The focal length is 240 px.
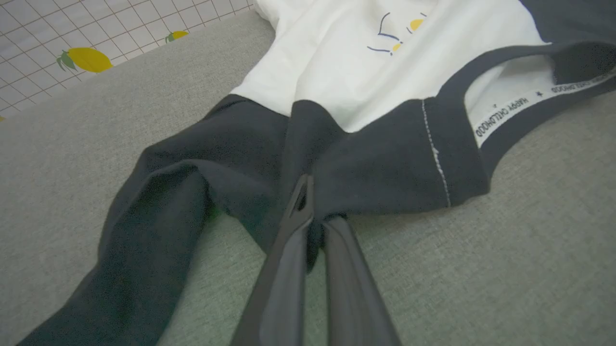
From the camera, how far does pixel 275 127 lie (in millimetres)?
161

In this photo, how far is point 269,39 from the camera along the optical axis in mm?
216

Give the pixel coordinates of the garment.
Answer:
(376, 167)

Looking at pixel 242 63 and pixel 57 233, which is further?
pixel 242 63

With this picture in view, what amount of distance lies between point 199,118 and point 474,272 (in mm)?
186

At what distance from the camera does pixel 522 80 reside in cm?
15.7

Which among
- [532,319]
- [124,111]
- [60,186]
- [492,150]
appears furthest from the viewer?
[124,111]

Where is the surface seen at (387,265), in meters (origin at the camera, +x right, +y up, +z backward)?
(0.038, -0.047, -0.110)

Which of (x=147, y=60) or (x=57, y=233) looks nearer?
(x=57, y=233)

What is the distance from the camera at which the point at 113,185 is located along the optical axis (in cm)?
14.8

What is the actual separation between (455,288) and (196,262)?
125 millimetres

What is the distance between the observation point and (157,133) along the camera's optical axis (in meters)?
0.167

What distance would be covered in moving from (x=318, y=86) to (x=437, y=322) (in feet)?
0.480

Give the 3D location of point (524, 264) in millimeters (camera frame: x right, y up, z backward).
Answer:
(101, -46, -104)

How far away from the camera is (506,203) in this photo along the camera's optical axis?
0.117 m

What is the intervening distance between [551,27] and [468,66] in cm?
9.8

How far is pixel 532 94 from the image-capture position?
0.496 ft

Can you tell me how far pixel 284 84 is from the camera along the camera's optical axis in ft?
0.603
